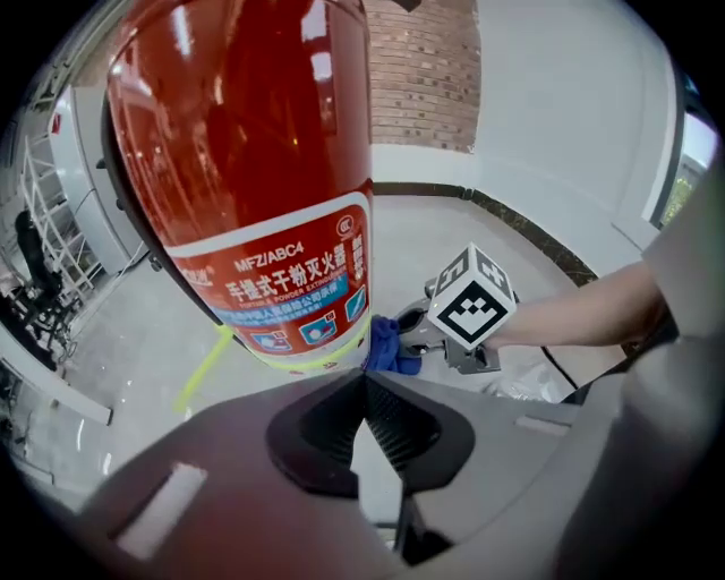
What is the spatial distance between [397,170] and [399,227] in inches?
23.79

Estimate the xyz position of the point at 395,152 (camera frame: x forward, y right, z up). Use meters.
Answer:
(0.941, 0.233, 0.888)

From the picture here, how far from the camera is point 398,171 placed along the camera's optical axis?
102.0 cm

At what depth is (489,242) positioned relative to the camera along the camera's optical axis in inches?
24.94

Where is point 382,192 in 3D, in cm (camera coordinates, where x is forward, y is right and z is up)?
(109.7, 15.2, 66.5)

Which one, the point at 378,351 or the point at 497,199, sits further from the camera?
the point at 497,199

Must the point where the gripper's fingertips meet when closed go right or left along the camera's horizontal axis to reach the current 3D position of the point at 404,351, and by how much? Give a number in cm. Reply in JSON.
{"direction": "right", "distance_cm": 5.3}

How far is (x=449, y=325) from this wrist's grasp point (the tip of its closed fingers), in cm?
9.4

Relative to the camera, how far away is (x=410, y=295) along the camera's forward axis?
1.416ft

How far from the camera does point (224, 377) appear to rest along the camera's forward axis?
0.921ft

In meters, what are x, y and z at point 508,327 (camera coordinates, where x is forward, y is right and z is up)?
(0.165, 0.177, -0.049)

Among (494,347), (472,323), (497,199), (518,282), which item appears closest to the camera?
(472,323)

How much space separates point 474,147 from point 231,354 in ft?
5.67

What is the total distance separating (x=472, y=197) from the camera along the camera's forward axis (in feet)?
3.47

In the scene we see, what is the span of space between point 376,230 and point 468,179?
0.99 metres

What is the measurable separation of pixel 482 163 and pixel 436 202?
0.48 metres

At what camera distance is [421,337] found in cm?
20.3

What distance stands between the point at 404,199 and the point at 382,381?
1.17 meters

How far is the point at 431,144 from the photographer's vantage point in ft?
2.99

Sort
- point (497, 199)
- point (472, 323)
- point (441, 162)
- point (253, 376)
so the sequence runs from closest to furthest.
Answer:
point (472, 323)
point (253, 376)
point (497, 199)
point (441, 162)

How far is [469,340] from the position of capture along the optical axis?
0.505 feet

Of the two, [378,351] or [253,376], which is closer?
[378,351]

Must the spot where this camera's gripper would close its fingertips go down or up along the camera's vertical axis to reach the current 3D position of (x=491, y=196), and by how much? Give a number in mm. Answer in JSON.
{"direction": "up", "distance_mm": 653}

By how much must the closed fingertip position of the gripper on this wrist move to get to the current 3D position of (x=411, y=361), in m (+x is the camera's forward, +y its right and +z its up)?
(0.137, 0.071, -0.063)

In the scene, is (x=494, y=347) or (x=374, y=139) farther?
(x=374, y=139)

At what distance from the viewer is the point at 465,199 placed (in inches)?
42.99

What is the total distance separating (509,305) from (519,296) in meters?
0.45
